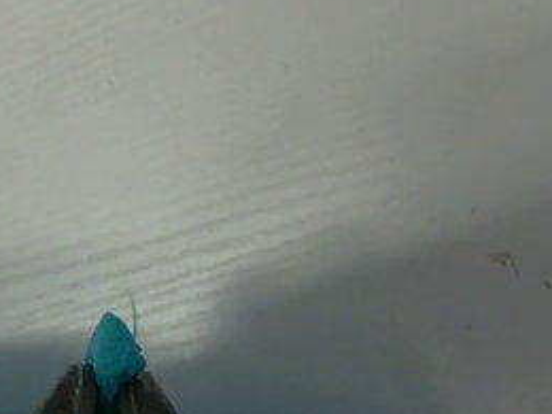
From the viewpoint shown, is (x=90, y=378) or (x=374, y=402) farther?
(x=374, y=402)

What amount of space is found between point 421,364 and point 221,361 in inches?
1.80

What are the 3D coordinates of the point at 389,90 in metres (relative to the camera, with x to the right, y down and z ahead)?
(0.025, -0.026, 0.199)

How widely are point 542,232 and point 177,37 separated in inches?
3.70

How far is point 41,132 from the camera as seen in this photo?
211mm

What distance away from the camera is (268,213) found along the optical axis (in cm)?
20.2

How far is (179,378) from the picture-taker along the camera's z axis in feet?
0.669

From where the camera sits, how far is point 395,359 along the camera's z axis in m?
0.197

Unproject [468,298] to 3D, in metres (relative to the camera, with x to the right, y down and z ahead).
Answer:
(0.042, 0.021, 0.195)

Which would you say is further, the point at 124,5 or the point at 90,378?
the point at 124,5

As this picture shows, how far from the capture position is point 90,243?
20.8 cm

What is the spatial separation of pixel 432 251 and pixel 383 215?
0.013 metres

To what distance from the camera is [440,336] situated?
19.6 centimetres

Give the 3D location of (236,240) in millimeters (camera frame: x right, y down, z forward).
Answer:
(-10, 8, 203)

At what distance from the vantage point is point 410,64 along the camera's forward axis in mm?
198

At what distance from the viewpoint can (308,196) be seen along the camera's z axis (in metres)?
0.201

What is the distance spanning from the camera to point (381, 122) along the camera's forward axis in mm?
199

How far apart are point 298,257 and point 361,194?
0.067 feet

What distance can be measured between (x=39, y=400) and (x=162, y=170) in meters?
0.068

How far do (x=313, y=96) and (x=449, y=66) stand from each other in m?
0.030
